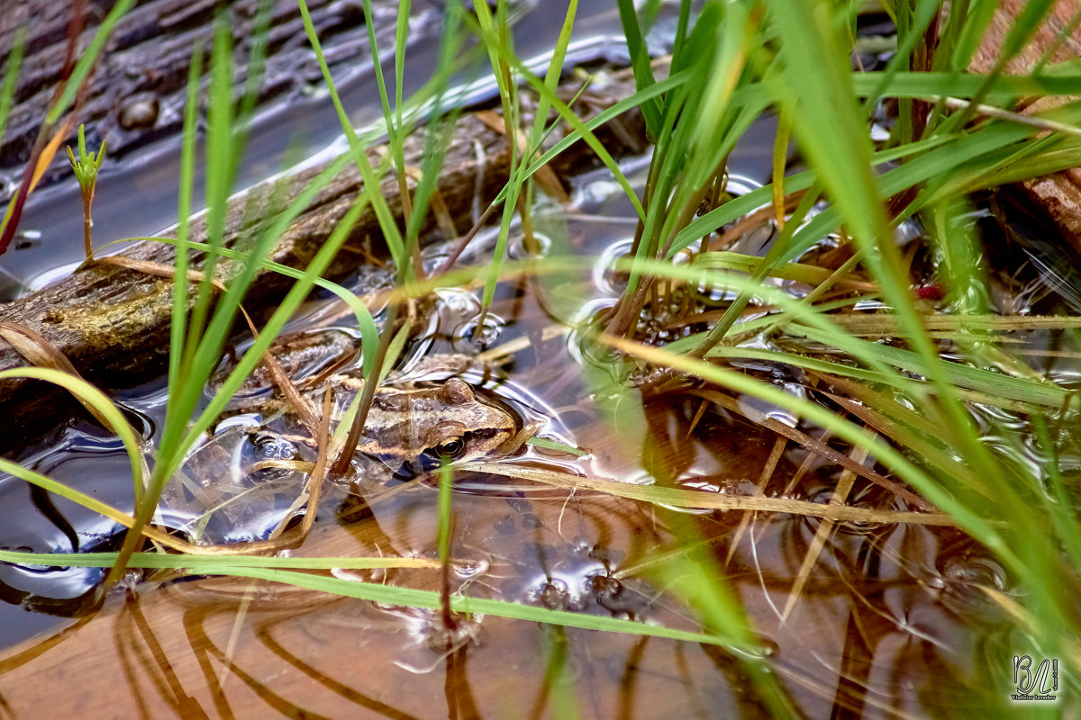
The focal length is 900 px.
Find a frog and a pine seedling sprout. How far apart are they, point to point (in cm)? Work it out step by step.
Frog: pixel (390, 412), depth ~ 19.5 cm
Pine seedling sprout: pixel (86, 183), depth ~ 17.4 cm
Offset across the image ~ 7.1 cm
Depth offset = 19.5 - 17.4 = 2.1 cm
Distance = sqrt(offset across the image**2 + depth offset**2) = sqrt(7.1**2 + 2.1**2) = 7.4 cm
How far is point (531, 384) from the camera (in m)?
0.198
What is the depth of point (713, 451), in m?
0.181
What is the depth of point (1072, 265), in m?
0.192
